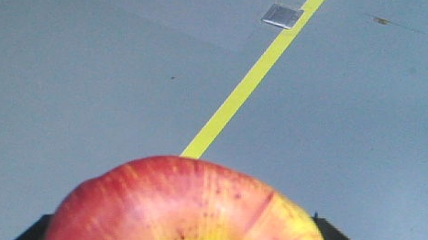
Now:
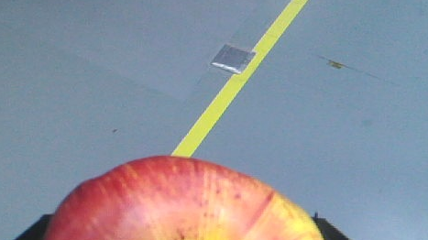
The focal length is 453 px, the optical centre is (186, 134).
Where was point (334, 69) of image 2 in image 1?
[380, 24]
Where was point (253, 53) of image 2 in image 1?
[301, 11]
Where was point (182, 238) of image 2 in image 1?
moved
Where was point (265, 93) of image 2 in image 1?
[314, 46]
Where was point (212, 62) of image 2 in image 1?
[262, 19]
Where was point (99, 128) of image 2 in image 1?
[158, 75]
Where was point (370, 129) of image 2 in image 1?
[416, 77]
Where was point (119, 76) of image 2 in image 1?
[174, 31]
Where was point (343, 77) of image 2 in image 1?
[388, 32]
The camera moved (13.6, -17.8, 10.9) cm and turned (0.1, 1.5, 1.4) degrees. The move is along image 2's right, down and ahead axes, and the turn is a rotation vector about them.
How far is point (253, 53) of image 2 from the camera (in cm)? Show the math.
Same point in image 1: (301, 11)
Lens distortion: small
Corrected for the turn = (301, 11) rotated by (-0.1, -1.5, -1.4) degrees = (285, 10)
Disparity in y = 10 - 53 = -43 px
Pixels from centre = 10 - 134 = -124 px
Depth = (focal length * move down - pixels from centre * move ahead) / disparity = (453 * (-17.8) - (-124) * 10.9) / (-43) = (-8063.4 - (-1351.6)) / (-43) = -6711.8 / (-43) = 156.1 cm
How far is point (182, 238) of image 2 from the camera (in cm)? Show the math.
Same point in image 1: it moved, so can't triangulate
Depth: about 9.5 cm
